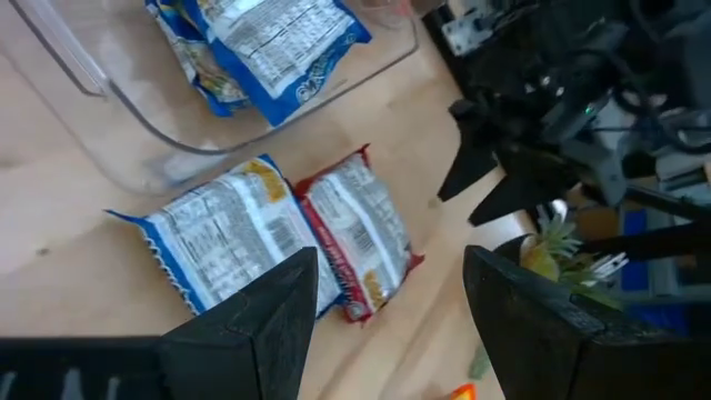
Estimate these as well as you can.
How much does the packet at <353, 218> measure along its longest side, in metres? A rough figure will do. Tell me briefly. Lengthwise, the packet at <353, 218> comes in at around 0.12 metres.
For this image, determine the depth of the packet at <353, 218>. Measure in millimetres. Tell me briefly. The packet at <353, 218> has a depth from the camera of 296 millimetres.
